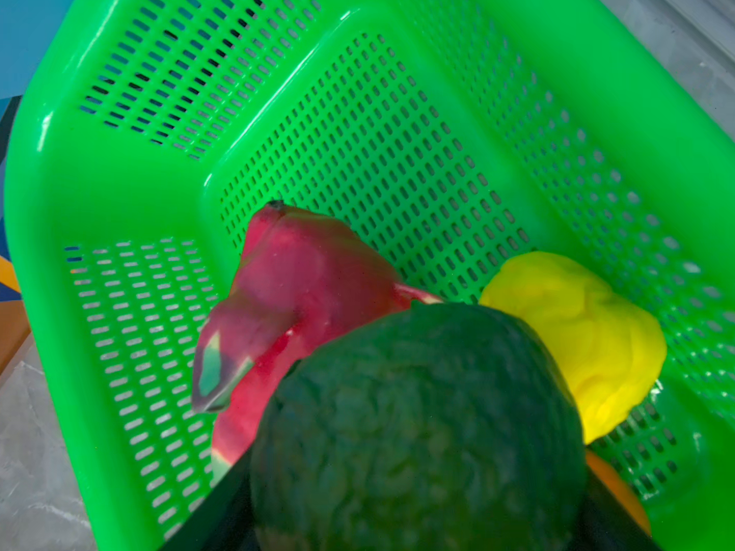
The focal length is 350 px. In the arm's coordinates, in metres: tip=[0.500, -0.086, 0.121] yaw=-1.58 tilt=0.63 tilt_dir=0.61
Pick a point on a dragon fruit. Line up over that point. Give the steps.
Dragon fruit: at (314, 285)
Where the gripper would land: (413, 441)
Gap right in the image ≈ -0.044 m
Gap up in the image ≈ 0.037 m
Image right, in the arm's axes = (cos(yaw), sin(yaw)) = (cos(-1.58), sin(-1.58)) = (-0.009, -1.000)
Image up, in the arm's axes = (-sin(yaw), cos(yaw)) = (1.000, -0.009)
Move = gap right × image right + gap up × image up = -0.044 × (-0.009, -1.000) + 0.037 × (1.000, -0.009) = (0.037, 0.044) m
Goal = tip + move = (0.500, -0.086) + (0.037, 0.044) = (0.537, -0.042) m
Length of the move = √(0.037² + 0.044²) = 0.057 m
Lined up before moving (within 0.02 m)? 0.057 ≥ 0.02, so no
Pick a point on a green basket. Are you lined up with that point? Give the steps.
Green basket: at (418, 88)
Where the gripper would land: (413, 441)
Gap right in the image ≈ -0.038 m
Gap up in the image ≈ 0.138 m
Image right, in the arm's axes = (cos(yaw), sin(yaw)) = (cos(-1.58), sin(-1.58)) = (-0.009, -1.000)
Image up, in the arm's axes = (-sin(yaw), cos(yaw)) = (1.000, -0.009)
Move = gap right × image right + gap up × image up = -0.038 × (-0.009, -1.000) + 0.138 × (1.000, -0.009) = (0.138, 0.037) m
Goal = tip + move = (0.500, -0.086) + (0.138, 0.037) = (0.638, -0.049) m
Length of the move = √(0.138² + 0.037²) = 0.143 m
Lined up (within 0.02 m)? 0.143 ≥ 0.02, so no
